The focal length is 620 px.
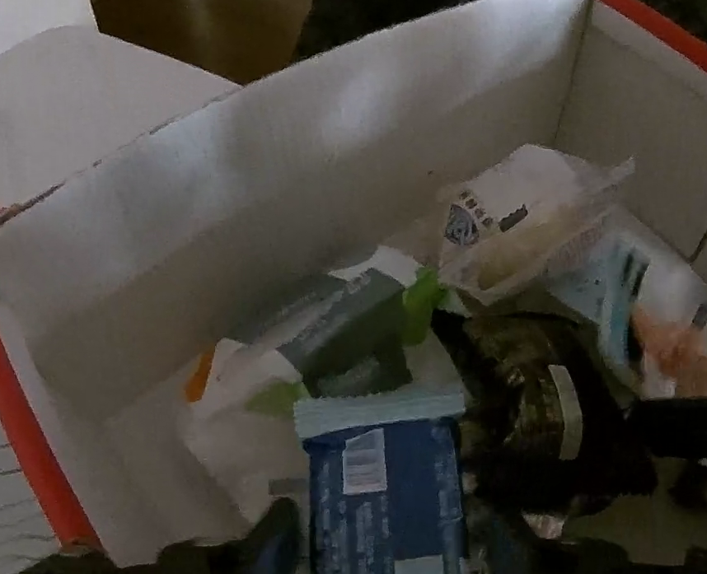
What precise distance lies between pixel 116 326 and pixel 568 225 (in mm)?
160

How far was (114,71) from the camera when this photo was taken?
0.39 metres

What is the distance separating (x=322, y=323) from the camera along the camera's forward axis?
192mm

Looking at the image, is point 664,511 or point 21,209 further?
point 664,511

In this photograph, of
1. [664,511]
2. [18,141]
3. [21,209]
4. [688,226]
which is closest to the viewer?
[21,209]

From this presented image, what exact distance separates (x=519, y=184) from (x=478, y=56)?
0.07m

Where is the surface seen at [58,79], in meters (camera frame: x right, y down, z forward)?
(-0.211, -0.153, 0.389)

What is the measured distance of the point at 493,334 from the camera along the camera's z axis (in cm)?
18.6

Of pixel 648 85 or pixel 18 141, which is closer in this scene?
pixel 648 85

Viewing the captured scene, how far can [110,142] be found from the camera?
34.2 cm

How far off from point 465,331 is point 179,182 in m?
0.10

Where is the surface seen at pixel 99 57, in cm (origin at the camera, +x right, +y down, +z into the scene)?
(-18.6, -17.2, 40.2)

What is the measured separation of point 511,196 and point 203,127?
104 millimetres

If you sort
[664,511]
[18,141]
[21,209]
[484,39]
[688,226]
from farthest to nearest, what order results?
1. [18,141]
2. [688,226]
3. [484,39]
4. [664,511]
5. [21,209]

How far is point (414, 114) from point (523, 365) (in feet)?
0.38

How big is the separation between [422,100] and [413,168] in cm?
3.5

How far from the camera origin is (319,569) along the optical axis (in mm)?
137

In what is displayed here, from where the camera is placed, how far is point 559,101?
0.960 ft

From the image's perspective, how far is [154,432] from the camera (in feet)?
0.75

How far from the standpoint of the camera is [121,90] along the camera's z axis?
37.4 cm

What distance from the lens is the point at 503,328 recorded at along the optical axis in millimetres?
188

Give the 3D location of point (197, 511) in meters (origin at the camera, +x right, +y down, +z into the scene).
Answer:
(-0.058, 0.080, 0.210)

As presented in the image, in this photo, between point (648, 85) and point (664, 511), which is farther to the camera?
point (648, 85)
